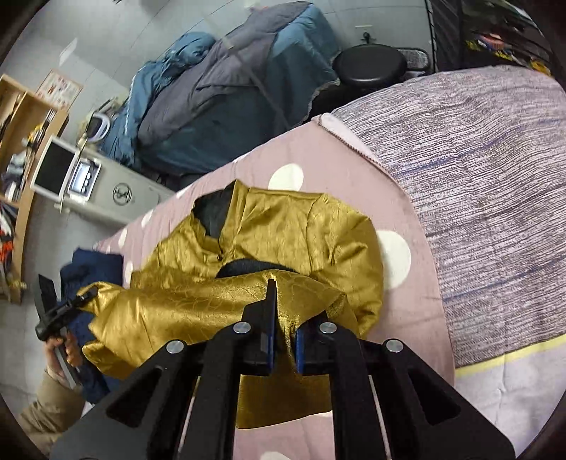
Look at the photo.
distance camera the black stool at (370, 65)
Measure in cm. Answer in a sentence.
The camera is 58.9 centimetres from the black stool at (370, 65).
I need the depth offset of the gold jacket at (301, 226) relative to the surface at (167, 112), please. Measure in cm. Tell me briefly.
-59.4 centimetres.
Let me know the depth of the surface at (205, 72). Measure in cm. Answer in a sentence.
It's about 59.0 centimetres away.
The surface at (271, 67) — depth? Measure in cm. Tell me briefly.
50.3 centimetres, roughly.
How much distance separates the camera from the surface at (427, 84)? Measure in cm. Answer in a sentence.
That's 22.3 centimetres.
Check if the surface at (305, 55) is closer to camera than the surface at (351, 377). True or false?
False.
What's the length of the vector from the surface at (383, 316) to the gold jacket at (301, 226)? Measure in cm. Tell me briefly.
Straight line: 14.1 centimetres.
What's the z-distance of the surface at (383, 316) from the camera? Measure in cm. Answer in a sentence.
Its depth is about 20.4 centimetres.
